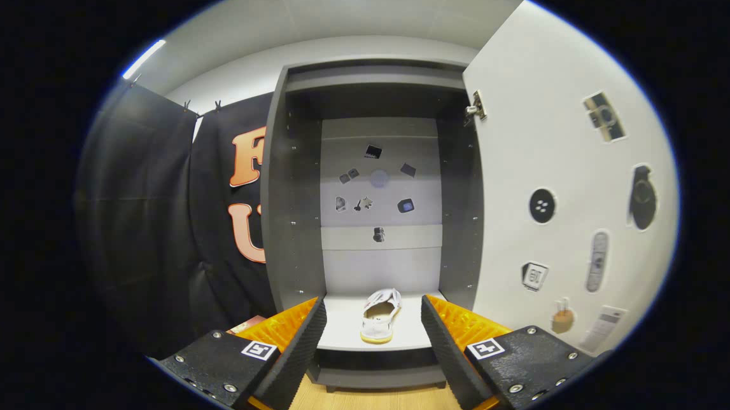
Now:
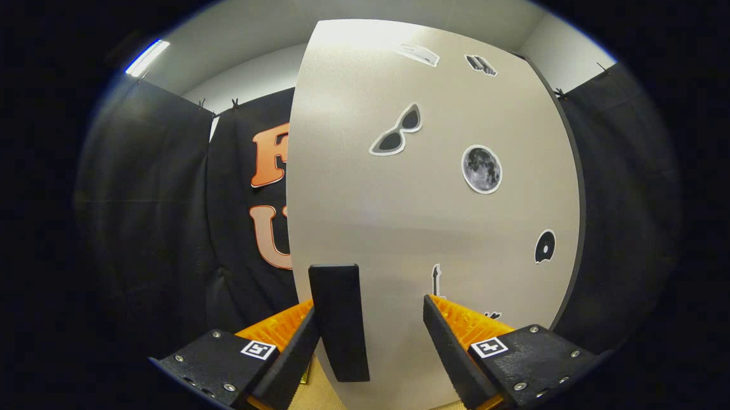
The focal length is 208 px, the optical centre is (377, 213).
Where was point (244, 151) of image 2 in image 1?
[224, 152]
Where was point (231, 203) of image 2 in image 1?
[212, 201]
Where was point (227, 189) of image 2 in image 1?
[208, 188]
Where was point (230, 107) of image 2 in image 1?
[212, 109]
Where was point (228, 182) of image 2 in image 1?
[209, 182]
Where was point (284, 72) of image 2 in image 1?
[264, 75]
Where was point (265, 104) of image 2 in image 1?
[245, 107]
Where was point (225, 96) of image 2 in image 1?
[207, 98]
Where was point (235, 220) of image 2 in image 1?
[215, 217]
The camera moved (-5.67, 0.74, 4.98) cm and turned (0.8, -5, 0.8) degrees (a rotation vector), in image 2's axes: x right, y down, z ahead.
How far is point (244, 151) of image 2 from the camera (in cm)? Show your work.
Same point in image 1: (224, 152)
Lens distortion: too large to triangulate
Depth by eye ~ 73.3 cm
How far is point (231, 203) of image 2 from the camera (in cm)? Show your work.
Same point in image 1: (212, 201)
Lens distortion: too large to triangulate
Depth by eye ~ 73.1 cm
